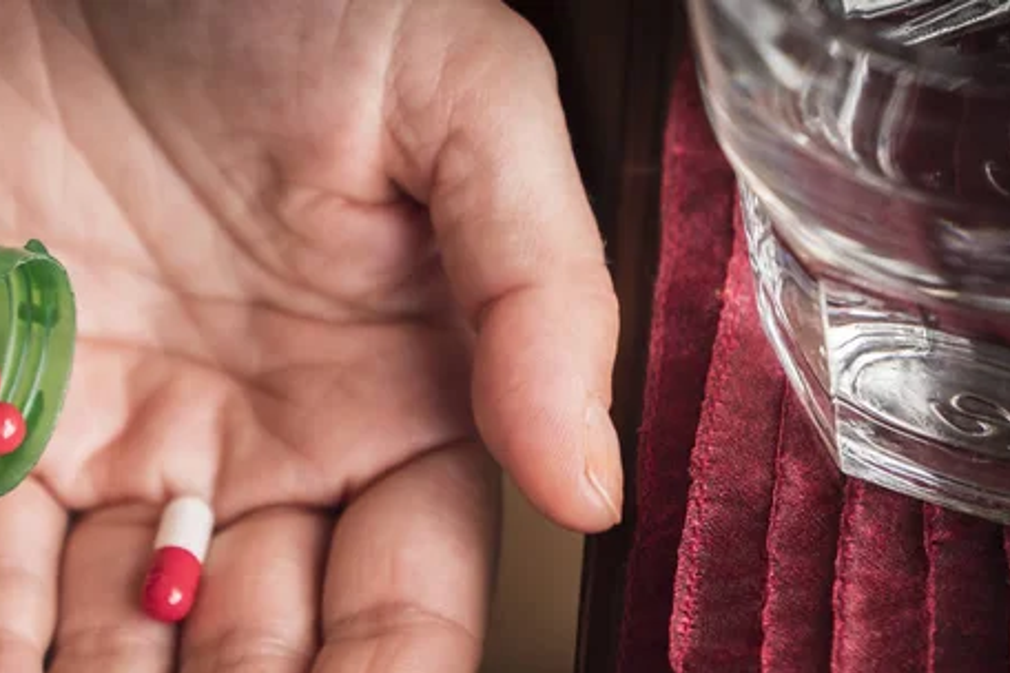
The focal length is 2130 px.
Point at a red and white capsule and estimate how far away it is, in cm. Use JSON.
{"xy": [178, 558], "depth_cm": 28.3}
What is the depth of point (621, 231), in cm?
29.9
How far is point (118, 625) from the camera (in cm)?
28.6
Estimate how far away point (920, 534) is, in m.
0.25
